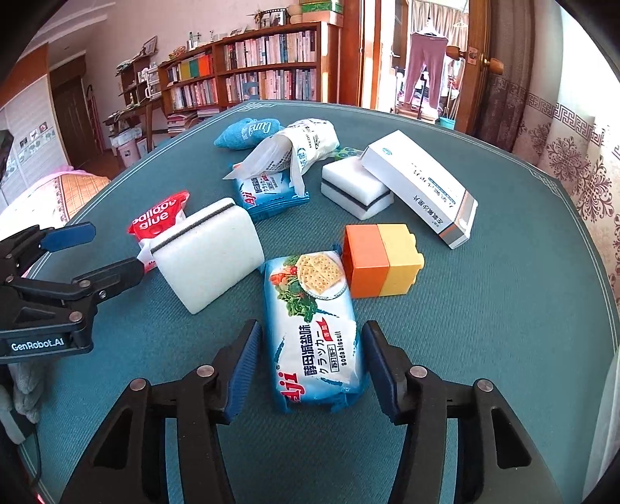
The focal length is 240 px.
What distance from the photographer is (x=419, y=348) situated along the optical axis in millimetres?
119

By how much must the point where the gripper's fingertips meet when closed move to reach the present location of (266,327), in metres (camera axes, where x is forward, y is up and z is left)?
(0.002, 0.000, 0.027)

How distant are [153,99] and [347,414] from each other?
2.576 meters

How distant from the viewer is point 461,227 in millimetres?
148

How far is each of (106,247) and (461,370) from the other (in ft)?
1.046

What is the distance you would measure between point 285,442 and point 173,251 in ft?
0.368

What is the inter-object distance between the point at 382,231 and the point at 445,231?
65 millimetres

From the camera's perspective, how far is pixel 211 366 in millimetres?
77

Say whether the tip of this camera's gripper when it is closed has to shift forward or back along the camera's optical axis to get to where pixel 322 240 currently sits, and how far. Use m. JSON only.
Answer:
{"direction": "forward", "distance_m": 0.044}

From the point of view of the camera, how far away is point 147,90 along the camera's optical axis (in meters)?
1.482

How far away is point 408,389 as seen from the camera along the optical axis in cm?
7.1

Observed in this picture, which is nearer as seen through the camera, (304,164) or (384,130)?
(304,164)

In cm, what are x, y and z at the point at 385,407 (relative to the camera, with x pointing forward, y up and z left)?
(7.1, -5.2, -2.7)

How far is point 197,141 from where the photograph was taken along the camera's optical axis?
12.93 inches

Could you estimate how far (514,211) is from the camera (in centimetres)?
19.9

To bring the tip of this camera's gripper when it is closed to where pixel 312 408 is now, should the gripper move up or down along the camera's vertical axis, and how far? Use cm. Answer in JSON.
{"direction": "down", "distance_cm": 3.5}

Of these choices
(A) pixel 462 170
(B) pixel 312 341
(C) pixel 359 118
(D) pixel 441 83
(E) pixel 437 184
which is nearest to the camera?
(B) pixel 312 341

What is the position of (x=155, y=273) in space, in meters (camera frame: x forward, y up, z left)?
(0.158, -0.008, 0.121)

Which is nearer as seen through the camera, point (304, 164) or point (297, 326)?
point (297, 326)

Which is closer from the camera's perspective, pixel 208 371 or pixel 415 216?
pixel 208 371

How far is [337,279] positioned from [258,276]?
58 mm

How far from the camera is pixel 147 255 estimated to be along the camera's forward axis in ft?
0.481

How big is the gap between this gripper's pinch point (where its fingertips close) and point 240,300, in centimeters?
4.9

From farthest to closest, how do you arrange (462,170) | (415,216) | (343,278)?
(462,170), (415,216), (343,278)

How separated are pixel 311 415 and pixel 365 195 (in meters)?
0.148

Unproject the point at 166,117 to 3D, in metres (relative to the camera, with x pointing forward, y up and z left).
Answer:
(1.642, 1.371, 1.364)

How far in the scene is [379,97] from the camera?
2.136 metres
